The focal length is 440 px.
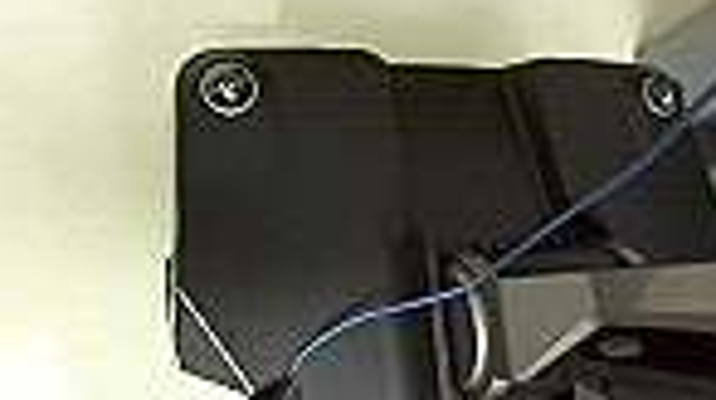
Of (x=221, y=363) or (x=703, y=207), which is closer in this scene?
(x=221, y=363)

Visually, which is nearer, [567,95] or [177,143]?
[177,143]

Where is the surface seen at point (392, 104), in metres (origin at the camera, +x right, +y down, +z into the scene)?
(0.037, -0.103, 0.480)

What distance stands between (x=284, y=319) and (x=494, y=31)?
74.6cm

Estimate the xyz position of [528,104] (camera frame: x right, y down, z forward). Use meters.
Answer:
(0.212, -0.118, 0.549)

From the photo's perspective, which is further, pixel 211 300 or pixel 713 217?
pixel 713 217

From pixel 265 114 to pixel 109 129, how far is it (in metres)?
0.383

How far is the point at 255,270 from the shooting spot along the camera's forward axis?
16.17 inches

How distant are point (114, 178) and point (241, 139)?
35.7cm

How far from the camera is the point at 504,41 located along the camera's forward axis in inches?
35.17

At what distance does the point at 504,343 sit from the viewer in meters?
0.334

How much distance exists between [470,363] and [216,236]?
25.1 centimetres

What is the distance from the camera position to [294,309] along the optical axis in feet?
1.327

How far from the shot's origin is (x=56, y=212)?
66.0cm

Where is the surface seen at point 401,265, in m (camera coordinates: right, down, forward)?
(0.042, 0.063, 0.425)

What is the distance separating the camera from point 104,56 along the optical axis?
0.711 meters

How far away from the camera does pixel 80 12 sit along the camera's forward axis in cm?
71.4

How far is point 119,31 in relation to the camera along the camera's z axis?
72.1 centimetres

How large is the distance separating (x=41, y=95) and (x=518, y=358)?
75.6cm

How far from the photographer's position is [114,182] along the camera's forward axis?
683mm

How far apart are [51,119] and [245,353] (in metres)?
0.537
